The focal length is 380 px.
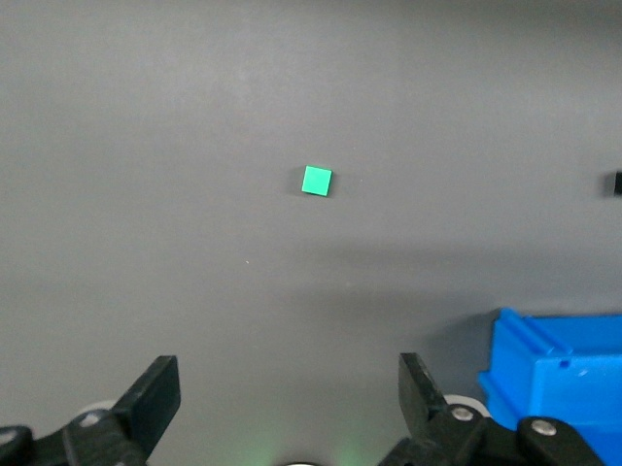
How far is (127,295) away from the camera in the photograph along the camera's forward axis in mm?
595

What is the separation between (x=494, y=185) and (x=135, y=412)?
55.7 cm

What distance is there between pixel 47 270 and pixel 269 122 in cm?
41.9

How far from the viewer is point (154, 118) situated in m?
0.531

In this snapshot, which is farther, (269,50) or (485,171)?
(485,171)

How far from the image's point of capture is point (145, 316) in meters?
0.604

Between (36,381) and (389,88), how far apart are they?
73.8 cm

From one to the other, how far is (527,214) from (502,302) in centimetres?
14.4

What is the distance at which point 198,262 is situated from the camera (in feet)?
1.909

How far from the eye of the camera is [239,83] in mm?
519

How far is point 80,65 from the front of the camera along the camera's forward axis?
514mm

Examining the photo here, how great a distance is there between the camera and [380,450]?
2.173 ft

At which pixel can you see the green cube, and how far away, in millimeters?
(317, 182), 521 millimeters

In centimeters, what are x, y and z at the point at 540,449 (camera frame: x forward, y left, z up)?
(8.9, -5.4, -5.1)

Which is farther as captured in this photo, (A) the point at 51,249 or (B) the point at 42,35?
(A) the point at 51,249

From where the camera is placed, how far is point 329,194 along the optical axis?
1.825ft

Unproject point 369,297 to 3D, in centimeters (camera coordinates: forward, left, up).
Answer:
(59.4, -8.8, -9.5)

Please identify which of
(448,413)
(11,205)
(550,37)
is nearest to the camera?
(448,413)
